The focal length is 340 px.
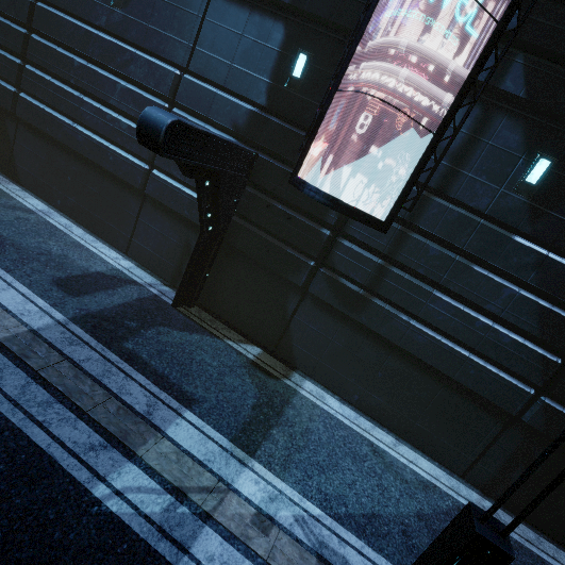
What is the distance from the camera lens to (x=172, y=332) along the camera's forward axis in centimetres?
901

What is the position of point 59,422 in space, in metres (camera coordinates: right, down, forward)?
(-3.58, 2.26, 5.58)

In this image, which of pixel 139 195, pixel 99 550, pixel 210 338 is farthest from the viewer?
pixel 139 195

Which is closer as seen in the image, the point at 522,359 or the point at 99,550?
the point at 99,550

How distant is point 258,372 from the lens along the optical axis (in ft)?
29.8

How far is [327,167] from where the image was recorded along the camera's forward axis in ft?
28.0

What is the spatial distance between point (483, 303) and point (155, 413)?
745 cm

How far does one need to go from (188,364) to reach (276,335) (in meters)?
2.82

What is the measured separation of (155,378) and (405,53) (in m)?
9.01

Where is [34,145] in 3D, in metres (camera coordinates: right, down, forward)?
(-8.73, -4.84, 12.24)

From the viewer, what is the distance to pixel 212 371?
27.3ft

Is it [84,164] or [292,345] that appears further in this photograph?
[84,164]

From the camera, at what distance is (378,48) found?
7.86 m

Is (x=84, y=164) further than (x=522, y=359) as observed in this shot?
Yes

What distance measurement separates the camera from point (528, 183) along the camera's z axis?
23.6 feet

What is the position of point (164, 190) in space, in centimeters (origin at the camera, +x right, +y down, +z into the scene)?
(-356, -276, 1038)

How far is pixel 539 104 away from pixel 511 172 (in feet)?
4.44

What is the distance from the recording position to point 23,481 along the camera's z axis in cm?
467

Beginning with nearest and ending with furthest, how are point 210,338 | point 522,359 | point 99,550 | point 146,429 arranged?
point 99,550 → point 146,429 → point 522,359 → point 210,338

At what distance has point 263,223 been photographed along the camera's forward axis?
9409mm

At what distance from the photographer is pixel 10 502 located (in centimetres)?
441

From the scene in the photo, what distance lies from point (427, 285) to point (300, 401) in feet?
14.2

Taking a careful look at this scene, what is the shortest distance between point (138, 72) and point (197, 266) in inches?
232
